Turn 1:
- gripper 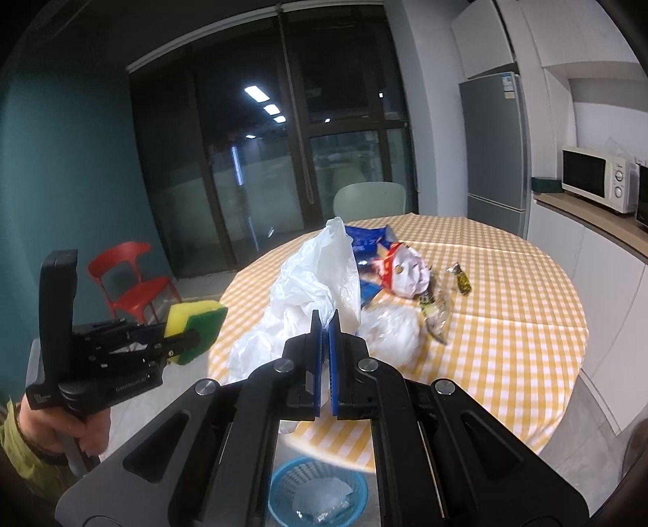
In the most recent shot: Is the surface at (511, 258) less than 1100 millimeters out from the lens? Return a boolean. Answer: True
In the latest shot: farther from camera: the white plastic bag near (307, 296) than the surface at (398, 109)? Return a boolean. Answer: False
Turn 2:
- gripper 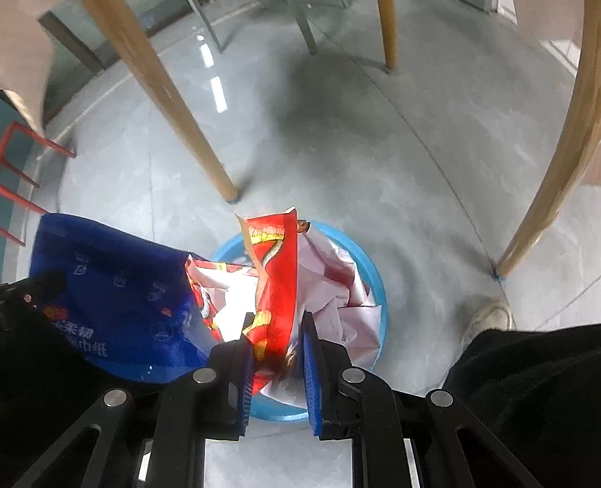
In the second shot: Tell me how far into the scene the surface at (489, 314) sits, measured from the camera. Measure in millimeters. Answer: Its depth is about 462 millimeters.
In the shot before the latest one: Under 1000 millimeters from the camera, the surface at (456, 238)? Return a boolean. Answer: True
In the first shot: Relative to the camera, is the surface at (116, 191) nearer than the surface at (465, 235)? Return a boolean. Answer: False
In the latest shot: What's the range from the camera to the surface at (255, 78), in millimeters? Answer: Around 902 millimeters.
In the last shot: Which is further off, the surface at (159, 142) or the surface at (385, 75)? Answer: The farther one is the surface at (159, 142).
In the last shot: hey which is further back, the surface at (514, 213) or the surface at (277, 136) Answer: I'd go with the surface at (277, 136).
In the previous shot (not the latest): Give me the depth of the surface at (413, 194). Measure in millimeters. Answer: 2137 millimeters from the camera.
